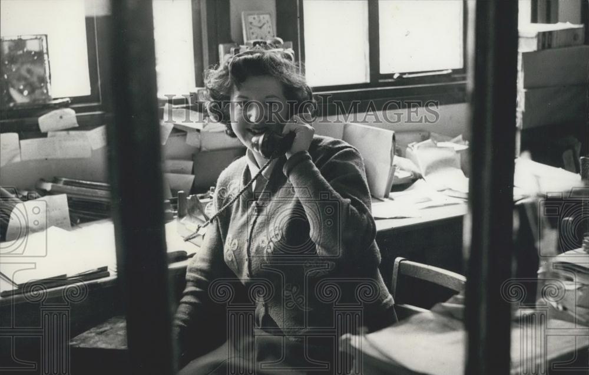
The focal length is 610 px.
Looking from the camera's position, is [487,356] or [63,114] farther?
[63,114]

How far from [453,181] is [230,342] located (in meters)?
1.27

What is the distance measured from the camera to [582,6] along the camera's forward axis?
298 centimetres

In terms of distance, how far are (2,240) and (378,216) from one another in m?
1.21

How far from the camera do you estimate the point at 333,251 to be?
5.31ft

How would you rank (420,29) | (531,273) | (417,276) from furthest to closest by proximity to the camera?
(420,29) → (531,273) → (417,276)

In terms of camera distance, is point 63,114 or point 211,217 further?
point 63,114

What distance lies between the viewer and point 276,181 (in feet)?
5.67

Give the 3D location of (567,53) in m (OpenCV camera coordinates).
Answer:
(1.21, -0.59, 2.73)

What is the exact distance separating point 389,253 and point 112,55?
5.63ft

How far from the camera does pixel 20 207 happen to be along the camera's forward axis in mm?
2018

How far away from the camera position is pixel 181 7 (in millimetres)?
2479

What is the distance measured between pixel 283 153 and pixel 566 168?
171 cm

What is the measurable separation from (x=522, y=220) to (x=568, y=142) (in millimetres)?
710

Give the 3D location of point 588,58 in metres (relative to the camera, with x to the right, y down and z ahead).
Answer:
(1.34, -0.58, 2.79)

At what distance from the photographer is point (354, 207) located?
1.61 meters

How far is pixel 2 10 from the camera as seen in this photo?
213 centimetres

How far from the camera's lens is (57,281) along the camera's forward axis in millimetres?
1590

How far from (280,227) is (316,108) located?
0.80 metres

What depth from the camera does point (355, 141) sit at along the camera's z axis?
2467mm

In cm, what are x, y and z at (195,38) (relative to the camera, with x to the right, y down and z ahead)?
(-40, -61, 251)

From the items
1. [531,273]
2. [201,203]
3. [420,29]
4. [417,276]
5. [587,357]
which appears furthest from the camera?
[420,29]

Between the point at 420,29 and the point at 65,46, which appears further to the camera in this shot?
the point at 420,29
